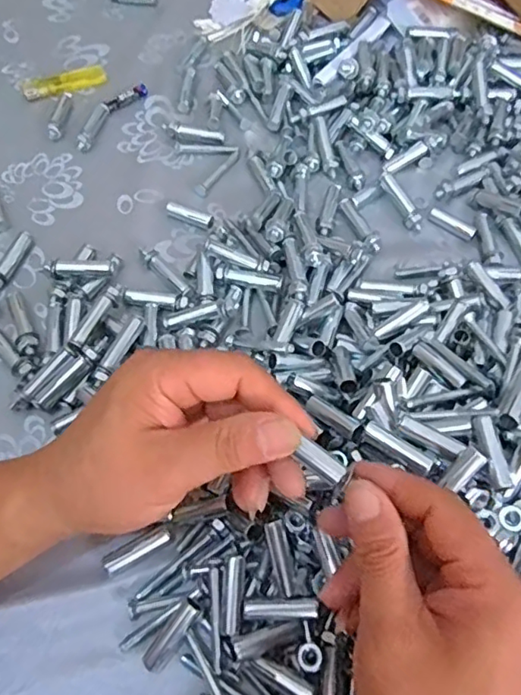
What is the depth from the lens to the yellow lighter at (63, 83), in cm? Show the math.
Edge pixels: (22, 93), (106, 74)
Real size across the line of sight ≈ 8.1 cm
Size in pixels = √((106 - 22)² + (93 - 74)²) = 86 px
Focal length ≈ 570 px
Distance from the camera = focal length × real size / size in pixels = 570 × 8.1 / 86 = 53.7 cm
